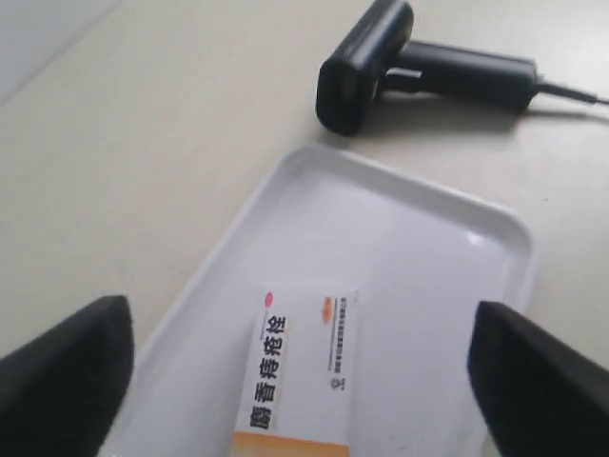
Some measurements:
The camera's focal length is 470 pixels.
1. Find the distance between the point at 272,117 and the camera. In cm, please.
39.7cm
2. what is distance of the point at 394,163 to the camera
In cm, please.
35.8cm
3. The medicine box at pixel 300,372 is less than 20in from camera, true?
yes
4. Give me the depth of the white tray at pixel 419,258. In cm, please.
31.2cm
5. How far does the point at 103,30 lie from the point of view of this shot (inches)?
19.2in
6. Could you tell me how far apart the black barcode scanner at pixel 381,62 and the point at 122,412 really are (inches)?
11.1in
